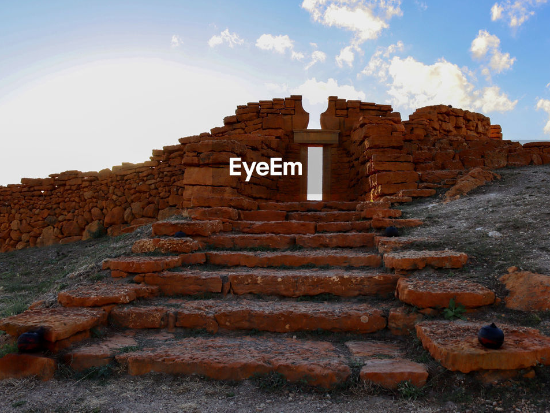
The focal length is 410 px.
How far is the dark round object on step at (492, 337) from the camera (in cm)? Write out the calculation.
Edge pixels: (477, 335), (504, 335)
Real size ≈ 17.9 cm
Apparent size = 504 − 477 = 27 px
Distance = focal length × real size / apparent size = 410 × 17.9 / 27 = 271.8 cm
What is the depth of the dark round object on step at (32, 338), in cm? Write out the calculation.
Edge pixels: (17, 339), (43, 339)
Real size ≈ 20.3 cm
Apparent size = 43 − 17 = 26 px
Distance = focal length × real size / apparent size = 410 × 20.3 / 26 = 320.1 cm
